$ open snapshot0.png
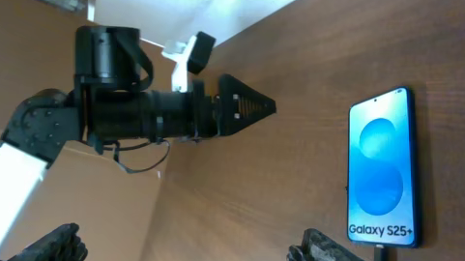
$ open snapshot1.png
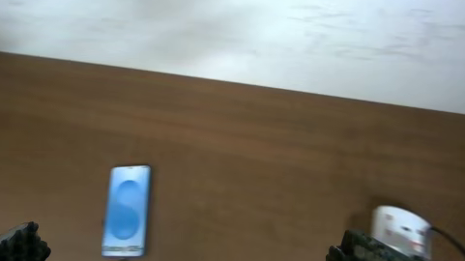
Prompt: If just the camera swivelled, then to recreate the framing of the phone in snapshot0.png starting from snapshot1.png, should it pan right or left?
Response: left

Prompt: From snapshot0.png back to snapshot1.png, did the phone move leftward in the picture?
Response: yes

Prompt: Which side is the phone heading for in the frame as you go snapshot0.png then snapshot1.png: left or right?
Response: left

